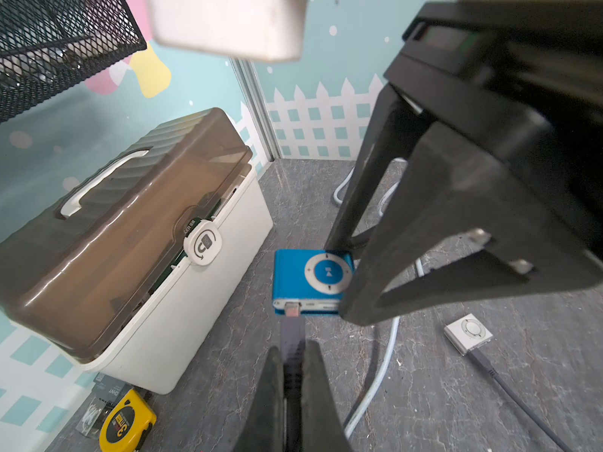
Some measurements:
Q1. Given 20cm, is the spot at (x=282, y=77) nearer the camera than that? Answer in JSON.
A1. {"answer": false}

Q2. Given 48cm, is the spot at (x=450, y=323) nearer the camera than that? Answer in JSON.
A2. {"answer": true}

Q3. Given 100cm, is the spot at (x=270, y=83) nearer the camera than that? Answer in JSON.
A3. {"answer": true}

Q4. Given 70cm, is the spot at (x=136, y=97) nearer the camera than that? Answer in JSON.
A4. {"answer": true}

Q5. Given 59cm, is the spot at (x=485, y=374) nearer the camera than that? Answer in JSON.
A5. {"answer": true}

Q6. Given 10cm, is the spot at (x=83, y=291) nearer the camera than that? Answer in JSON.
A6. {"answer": false}

